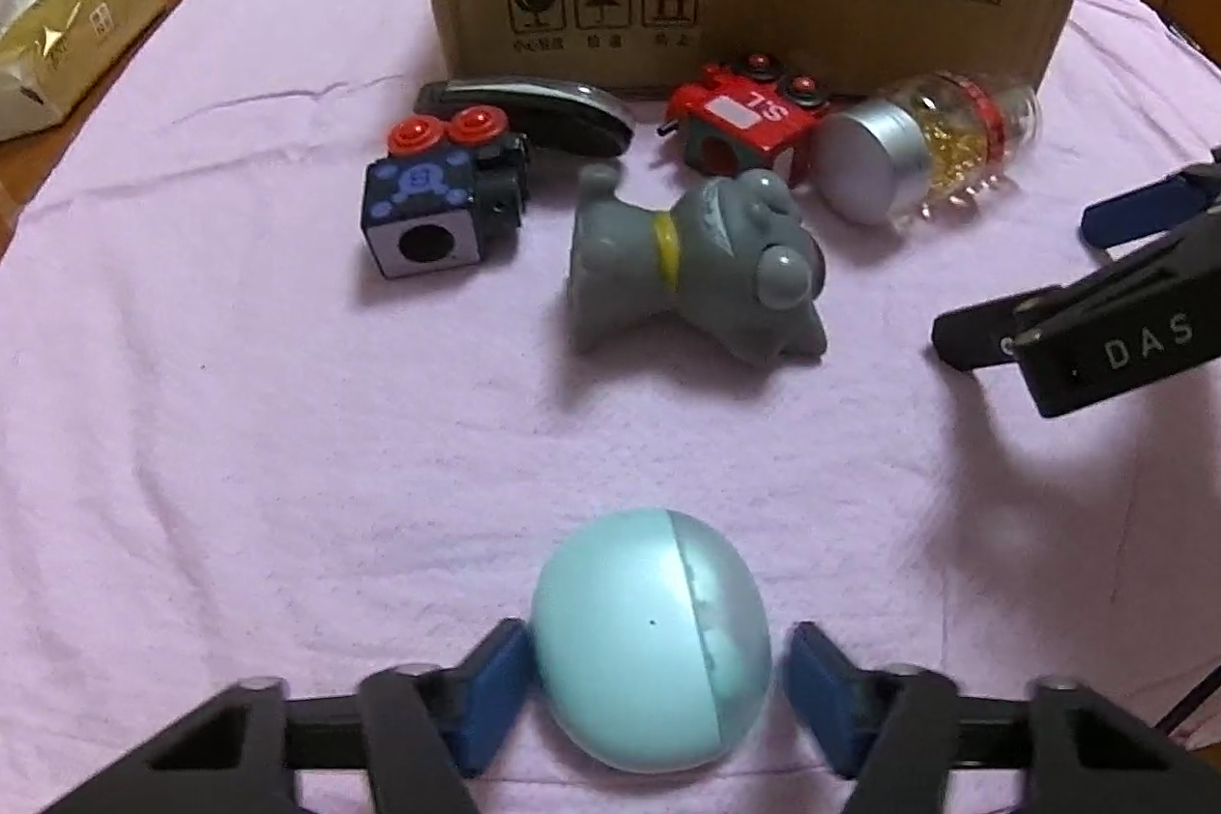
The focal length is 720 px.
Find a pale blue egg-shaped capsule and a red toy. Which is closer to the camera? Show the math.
Pale blue egg-shaped capsule: pixel (654, 638), depth ≈ 13.7 cm
Red toy: pixel (748, 121), depth ≈ 21.4 cm
Compare the depths: 13.7 < 21.4
Answer: pale blue egg-shaped capsule
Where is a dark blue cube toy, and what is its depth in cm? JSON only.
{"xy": [439, 198], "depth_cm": 19.2}
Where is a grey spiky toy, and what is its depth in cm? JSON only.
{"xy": [700, 266], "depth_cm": 17.5}
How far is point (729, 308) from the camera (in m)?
0.180
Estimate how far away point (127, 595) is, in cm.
15.8
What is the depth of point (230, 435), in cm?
18.3
